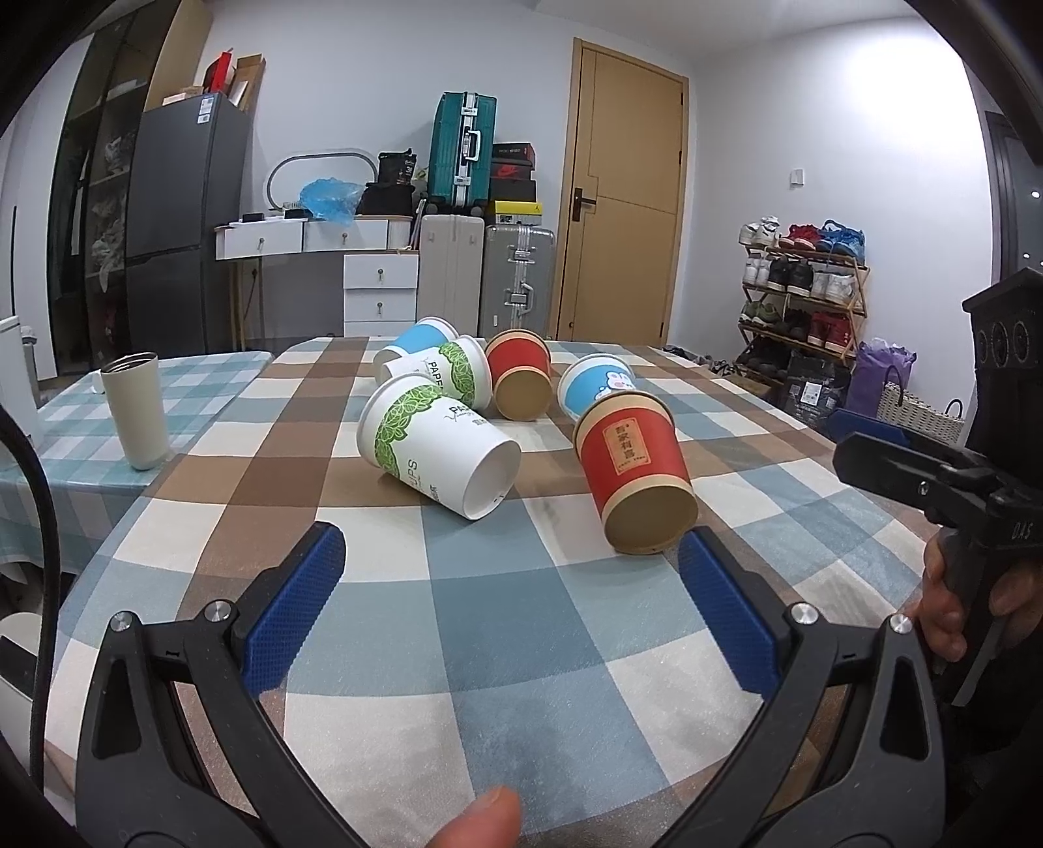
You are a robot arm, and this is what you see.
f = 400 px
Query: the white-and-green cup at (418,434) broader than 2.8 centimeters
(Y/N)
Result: Y
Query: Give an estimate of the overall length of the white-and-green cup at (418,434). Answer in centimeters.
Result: It's about 11.2 centimeters long.
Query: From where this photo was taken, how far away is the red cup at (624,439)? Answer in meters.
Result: Approximately 0.244 meters.
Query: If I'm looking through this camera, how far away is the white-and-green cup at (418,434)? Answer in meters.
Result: About 0.243 meters from the camera.
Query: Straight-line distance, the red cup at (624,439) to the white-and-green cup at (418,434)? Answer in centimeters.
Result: Best guess: 12.9 centimeters.
